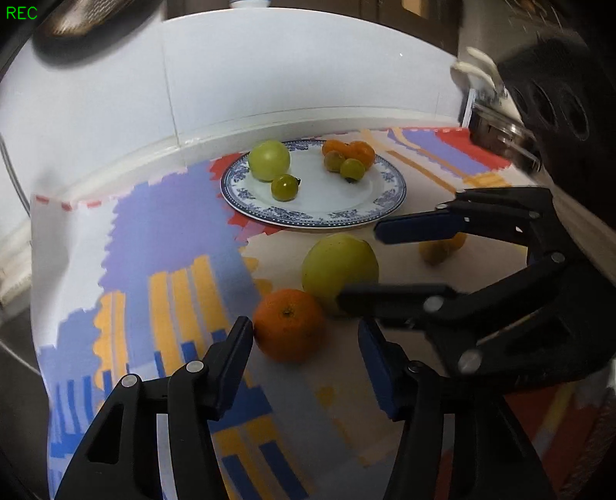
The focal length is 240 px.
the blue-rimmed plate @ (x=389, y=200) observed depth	0.23 m.
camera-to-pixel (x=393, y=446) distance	0.09 m.
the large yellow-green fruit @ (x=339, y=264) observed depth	0.13 m.
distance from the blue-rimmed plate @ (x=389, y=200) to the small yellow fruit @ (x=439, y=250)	0.08 m.
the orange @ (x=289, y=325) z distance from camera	0.11 m.
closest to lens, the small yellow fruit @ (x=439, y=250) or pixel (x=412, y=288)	Pixel (x=412, y=288).
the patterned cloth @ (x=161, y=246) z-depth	0.20 m.
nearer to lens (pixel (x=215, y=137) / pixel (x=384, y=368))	Pixel (x=384, y=368).
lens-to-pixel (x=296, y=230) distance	0.21 m.
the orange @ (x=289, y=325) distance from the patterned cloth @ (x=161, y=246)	0.16 m.
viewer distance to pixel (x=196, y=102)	0.25 m.
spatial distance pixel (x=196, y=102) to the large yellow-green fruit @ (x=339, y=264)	0.31 m.
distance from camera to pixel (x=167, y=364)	0.12 m.
